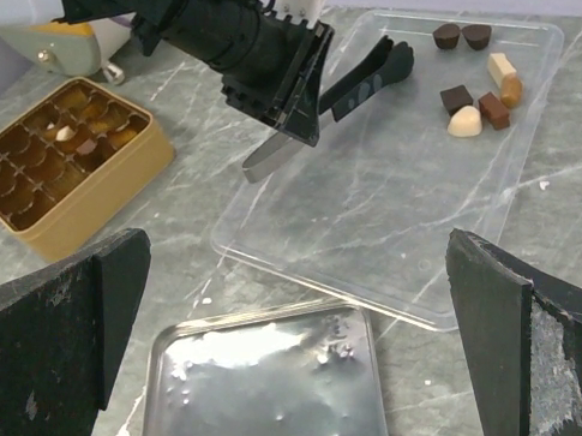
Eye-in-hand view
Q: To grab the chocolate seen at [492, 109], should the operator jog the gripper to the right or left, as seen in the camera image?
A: right
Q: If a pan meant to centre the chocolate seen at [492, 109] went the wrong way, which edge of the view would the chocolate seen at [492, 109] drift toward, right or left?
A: right
